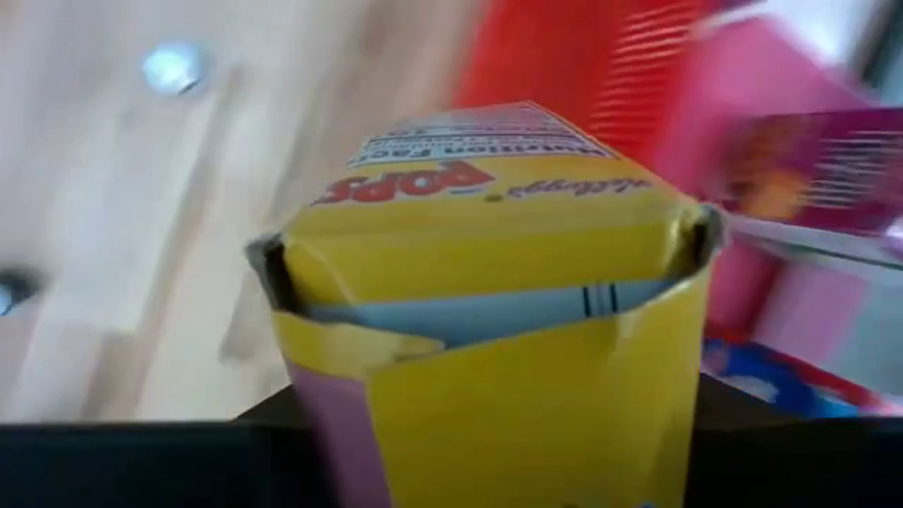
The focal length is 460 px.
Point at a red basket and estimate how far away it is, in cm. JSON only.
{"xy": [579, 55], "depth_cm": 28.5}
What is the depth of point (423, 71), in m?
0.26
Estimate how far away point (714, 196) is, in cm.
31.9
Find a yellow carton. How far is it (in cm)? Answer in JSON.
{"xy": [484, 277], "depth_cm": 5.2}
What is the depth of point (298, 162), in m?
0.25
